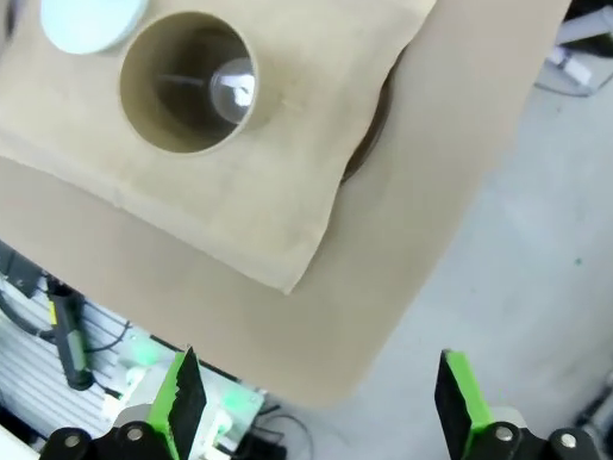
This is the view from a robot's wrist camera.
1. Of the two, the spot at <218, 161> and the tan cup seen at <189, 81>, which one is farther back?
It would be the spot at <218, 161>.
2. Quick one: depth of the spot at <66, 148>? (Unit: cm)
That's 39.5 centimeters.
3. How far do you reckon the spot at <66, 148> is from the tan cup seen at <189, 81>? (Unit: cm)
approx 16.4 centimeters
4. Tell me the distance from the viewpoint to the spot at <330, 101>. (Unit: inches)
14.8 inches from the camera.
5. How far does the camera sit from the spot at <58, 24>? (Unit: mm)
About 325 millimeters.
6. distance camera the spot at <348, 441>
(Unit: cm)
I'd estimate 160.1 centimeters.
